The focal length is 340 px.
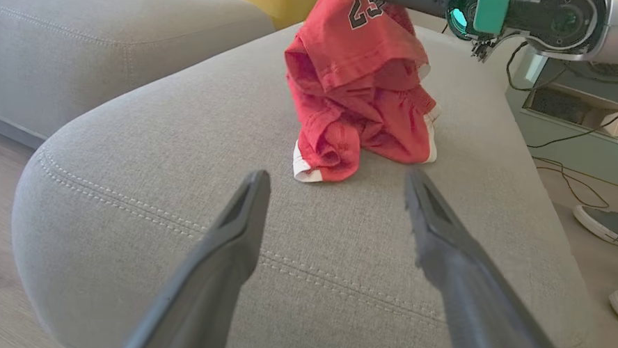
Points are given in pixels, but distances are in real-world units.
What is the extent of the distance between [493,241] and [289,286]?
0.549 feet

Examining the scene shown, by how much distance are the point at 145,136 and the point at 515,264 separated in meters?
0.339

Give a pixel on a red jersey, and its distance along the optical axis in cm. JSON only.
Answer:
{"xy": [355, 72], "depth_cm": 27.9}

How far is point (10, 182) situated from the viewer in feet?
2.337

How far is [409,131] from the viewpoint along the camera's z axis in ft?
1.063

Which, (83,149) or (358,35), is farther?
(83,149)

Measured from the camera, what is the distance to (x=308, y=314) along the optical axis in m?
0.252

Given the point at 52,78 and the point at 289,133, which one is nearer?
the point at 289,133

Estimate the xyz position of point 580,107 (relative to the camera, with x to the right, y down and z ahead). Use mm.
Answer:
(1011, -243, 1151)

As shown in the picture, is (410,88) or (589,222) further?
(589,222)

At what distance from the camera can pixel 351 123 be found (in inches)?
12.26

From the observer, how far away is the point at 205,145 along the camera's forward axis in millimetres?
322

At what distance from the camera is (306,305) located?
0.829 feet

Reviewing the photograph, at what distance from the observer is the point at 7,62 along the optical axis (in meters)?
0.614

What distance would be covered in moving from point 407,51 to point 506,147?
0.220 m

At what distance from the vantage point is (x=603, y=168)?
46.91 inches

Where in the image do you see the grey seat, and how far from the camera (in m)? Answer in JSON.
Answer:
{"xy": [180, 128], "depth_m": 0.338}

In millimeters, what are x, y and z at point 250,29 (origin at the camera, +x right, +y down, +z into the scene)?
(-146, -356, 832)

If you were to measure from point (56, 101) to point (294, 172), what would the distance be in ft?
1.791
